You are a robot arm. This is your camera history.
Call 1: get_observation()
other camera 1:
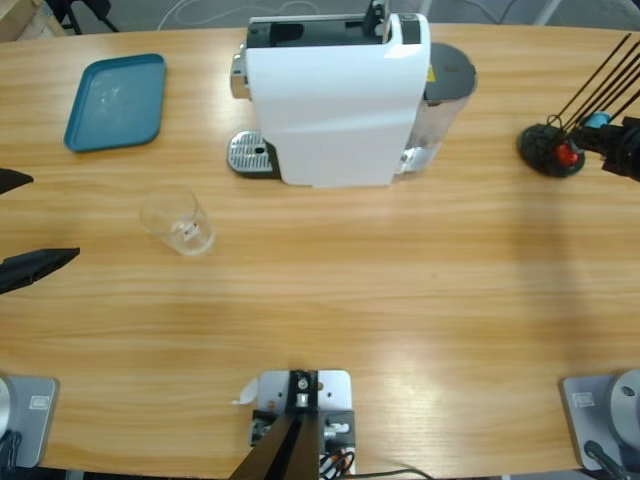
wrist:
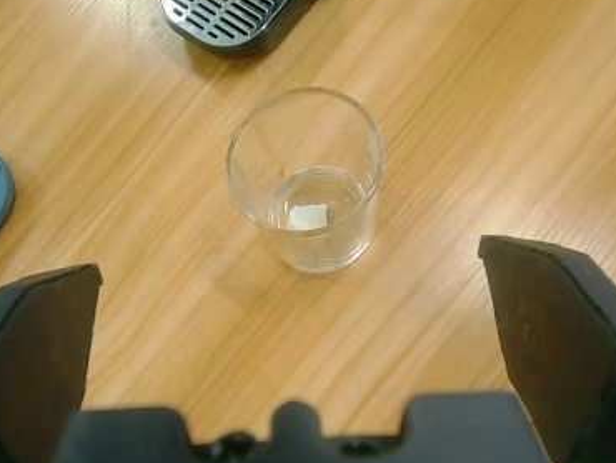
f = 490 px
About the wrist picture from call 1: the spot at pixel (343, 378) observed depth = 276 mm
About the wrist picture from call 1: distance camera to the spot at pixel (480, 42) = 332 mm
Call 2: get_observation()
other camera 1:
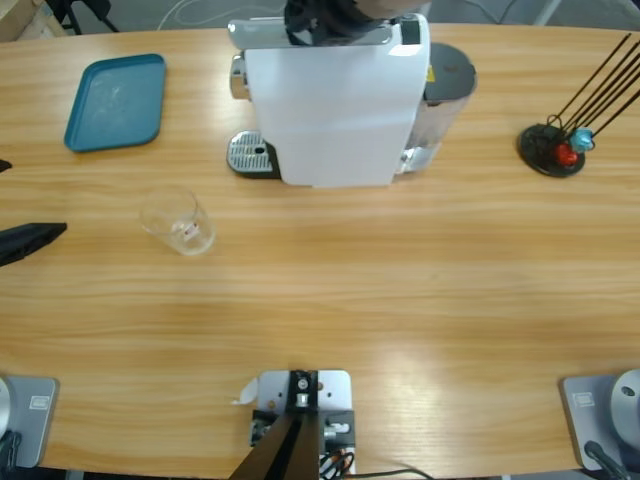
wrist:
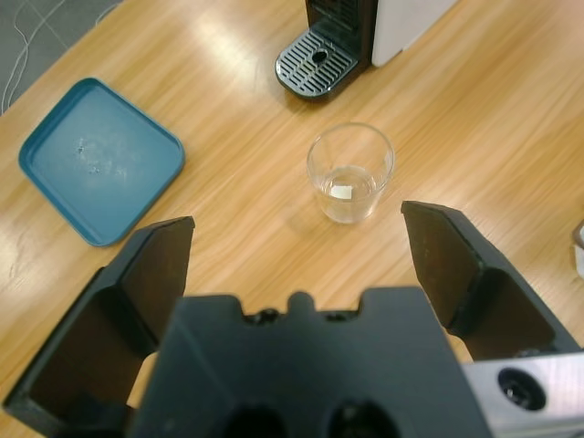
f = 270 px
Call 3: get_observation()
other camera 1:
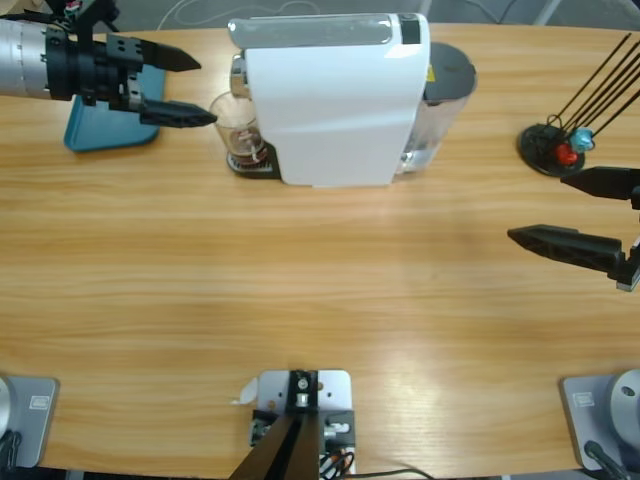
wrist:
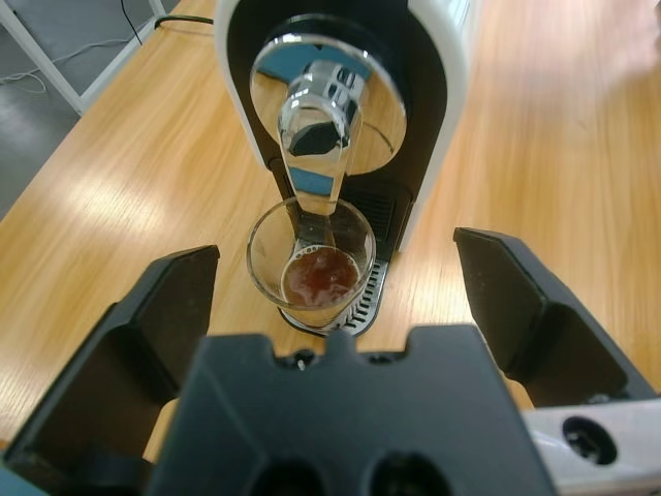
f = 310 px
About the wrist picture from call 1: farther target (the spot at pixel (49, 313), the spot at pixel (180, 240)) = The spot at pixel (180, 240)
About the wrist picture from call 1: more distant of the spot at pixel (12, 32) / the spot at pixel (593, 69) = The spot at pixel (12, 32)
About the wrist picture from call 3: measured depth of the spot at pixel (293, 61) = 105 mm
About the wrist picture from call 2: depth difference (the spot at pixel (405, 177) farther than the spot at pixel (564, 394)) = 255 mm
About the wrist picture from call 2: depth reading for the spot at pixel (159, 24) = 409 mm
